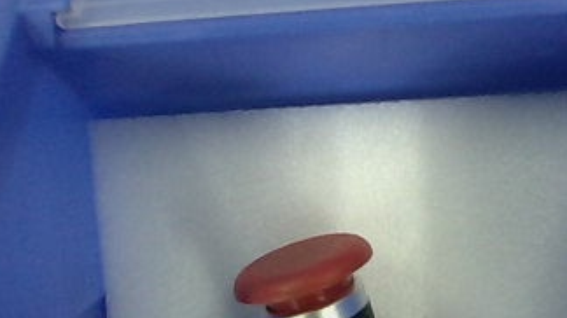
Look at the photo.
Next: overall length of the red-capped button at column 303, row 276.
3.7 cm
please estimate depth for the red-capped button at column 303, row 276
20.7 cm
